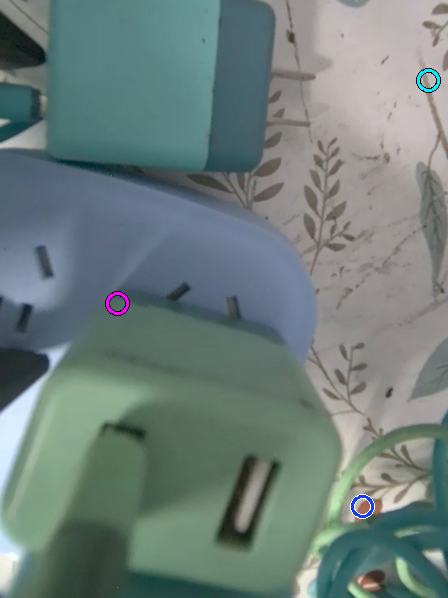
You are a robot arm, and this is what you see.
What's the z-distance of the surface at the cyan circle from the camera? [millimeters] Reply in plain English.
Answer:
It's 114 mm away.
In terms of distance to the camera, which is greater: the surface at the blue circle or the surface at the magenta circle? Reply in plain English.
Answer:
The surface at the blue circle sits farther back.
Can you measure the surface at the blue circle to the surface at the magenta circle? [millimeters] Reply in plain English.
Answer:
Roughly 122 mm in a straight line.
